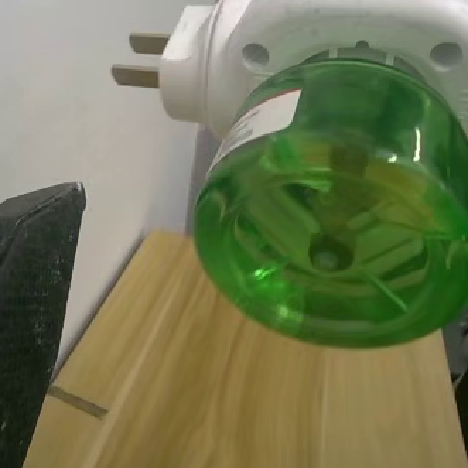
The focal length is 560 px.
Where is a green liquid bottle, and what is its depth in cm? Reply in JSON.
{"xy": [338, 215], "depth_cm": 7.9}
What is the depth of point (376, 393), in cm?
41.8
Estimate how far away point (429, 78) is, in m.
0.094
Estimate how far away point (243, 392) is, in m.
0.405
